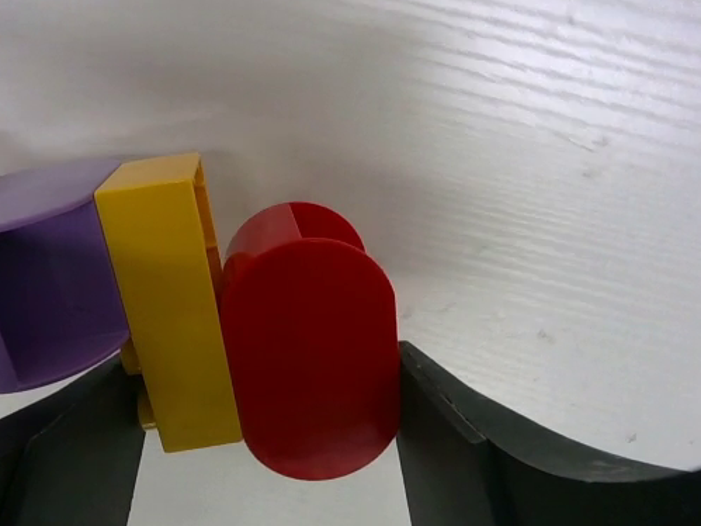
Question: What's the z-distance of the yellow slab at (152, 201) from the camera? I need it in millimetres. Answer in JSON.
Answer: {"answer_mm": 106}

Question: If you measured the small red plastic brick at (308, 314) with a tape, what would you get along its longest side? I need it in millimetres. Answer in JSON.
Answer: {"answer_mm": 69}

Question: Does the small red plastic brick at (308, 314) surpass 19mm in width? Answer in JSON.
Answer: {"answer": true}

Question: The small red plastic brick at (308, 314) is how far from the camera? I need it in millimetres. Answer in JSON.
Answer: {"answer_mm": 118}

